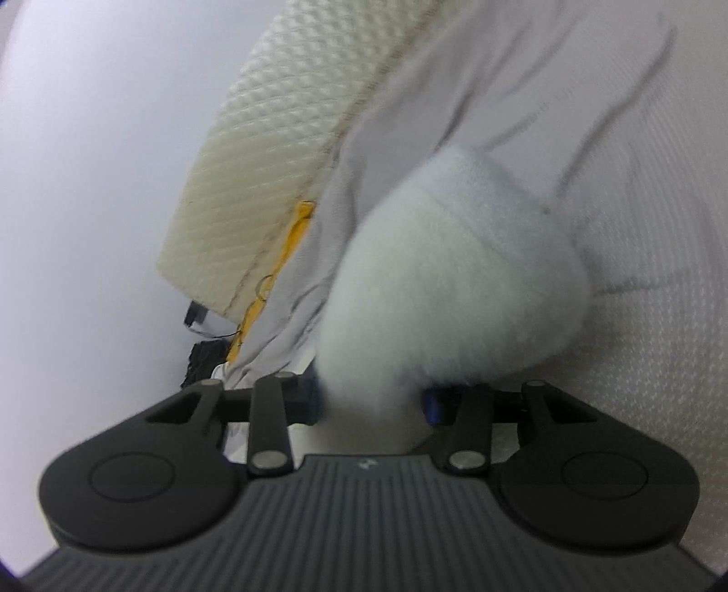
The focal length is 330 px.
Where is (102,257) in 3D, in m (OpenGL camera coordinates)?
(-1.155, 0.093, -1.128)

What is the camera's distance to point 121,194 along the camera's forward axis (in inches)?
40.22

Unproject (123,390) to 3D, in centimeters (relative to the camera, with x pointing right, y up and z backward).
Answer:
(-107.1, -48.2, -113.5)

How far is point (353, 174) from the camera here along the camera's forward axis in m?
0.658

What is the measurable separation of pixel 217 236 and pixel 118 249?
544 millimetres

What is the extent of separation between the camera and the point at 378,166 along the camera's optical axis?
63.1 cm

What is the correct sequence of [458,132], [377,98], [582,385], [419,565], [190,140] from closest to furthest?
[419,565], [582,385], [458,132], [377,98], [190,140]

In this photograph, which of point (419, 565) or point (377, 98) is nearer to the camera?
point (419, 565)

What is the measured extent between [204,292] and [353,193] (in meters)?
0.788

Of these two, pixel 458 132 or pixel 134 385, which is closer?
pixel 458 132

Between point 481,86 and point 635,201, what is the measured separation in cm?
43.7

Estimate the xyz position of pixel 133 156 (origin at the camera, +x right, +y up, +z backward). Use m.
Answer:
(-0.861, 0.448, -0.961)

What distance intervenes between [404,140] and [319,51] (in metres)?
0.447

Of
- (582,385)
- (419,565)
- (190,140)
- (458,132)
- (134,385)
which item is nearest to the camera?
(419,565)

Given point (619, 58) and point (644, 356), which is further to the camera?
point (619, 58)

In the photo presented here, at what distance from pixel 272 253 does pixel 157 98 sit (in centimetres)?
70.6

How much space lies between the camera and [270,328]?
787mm

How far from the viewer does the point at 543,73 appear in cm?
34.9

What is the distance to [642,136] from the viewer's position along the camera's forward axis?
0.574 feet

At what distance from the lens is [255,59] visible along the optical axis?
0.772 metres

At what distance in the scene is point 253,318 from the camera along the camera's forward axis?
3.329 feet

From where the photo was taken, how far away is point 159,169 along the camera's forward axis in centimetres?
99.4

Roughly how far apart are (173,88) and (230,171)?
39.3 cm
